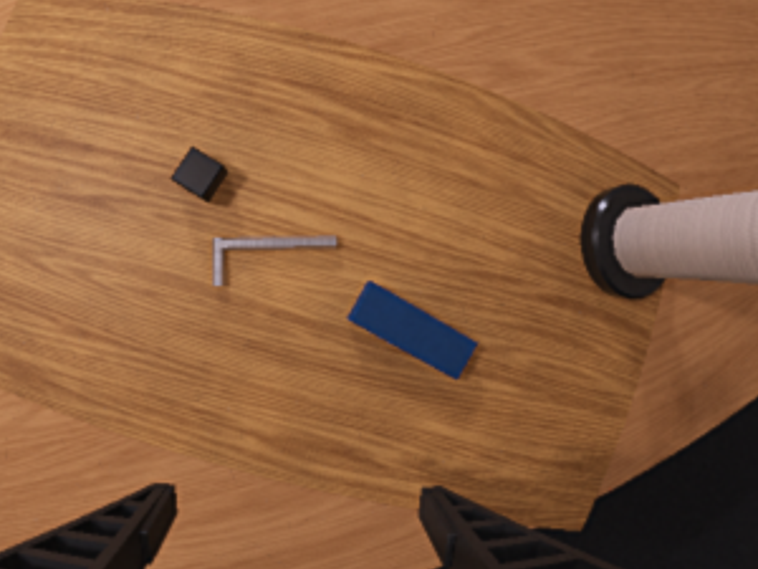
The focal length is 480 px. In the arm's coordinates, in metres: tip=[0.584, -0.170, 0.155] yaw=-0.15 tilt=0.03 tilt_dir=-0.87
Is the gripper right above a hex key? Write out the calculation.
Hex key: pixel (264, 246)
Where the gripper would land: (292, 375)
Gap right in the picture ≈ -0.019 m
Gap up in the picture ≈ 0.085 m
Picture right, in the arm's axes = (cos(yaw), sin(yaw)) = (cos(-0.15), sin(-0.15)) = (0.989, -0.149)
Picture up, in the arm's axes = (-sin(yaw), cos(yaw)) = (0.149, 0.989)
Move = gap right × picture right + gap up × picture up = -0.019 × (0.989, -0.149) + 0.085 × (0.149, 0.989) = (-0.006, 0.087) m
New position = tip + move = (0.584, -0.170) + (-0.006, 0.087) = (0.578, -0.083) m
Length of the move = √((-0.006)² + 0.087²) = 0.087 m
Lined up (within 0.02 m)? 0.087 ≥ 0.02, so no
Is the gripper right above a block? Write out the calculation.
Block: pixel (413, 330)
Where the gripper would land: (292, 375)
Gap right in the picture ≈ 0.077 m
Gap up in the picture ≈ 0.033 m
Picture right, in the arm's axes = (cos(yaw), sin(yaw)) = (cos(-0.15), sin(-0.15)) = (0.989, -0.149)
Picture up, in the arm's axes = (-sin(yaw), cos(yaw)) = (0.149, 0.989)
Move = gap right × picture right + gap up × picture up = 0.077 × (0.989, -0.149) + 0.033 × (0.149, 0.989) = (0.081, 0.021) m
New position = tip + move = (0.584, -0.170) + (0.081, 0.021) = (0.665, -0.149) m
Length of the move = √(0.081² + 0.021²) = 0.084 m
Lined up (within 0.02 m)? 0.084 ≥ 0.02, so no
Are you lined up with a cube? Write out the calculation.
Cube: pixel (200, 173)
Where the gripper would land: (292, 375)
Gap right in the picture ≈ -0.058 m
Gap up in the picture ≈ 0.130 m
Picture right, in the arm's axes = (cos(yaw), sin(yaw)) = (cos(-0.15), sin(-0.15)) = (0.989, -0.149)
Picture up, in the arm's axes = (-sin(yaw), cos(yaw)) = (0.149, 0.989)
Move = gap right × picture right + gap up × picture up = -0.058 × (0.989, -0.149) + 0.130 × (0.149, 0.989) = (-0.038, 0.137) m
New position = tip + move = (0.584, -0.170) + (-0.038, 0.137) = (0.546, -0.033) m
Length of the move = √((-0.038)² + 0.137²) = 0.142 m
Lined up (within 0.02 m)? 0.142 ≥ 0.02, so no
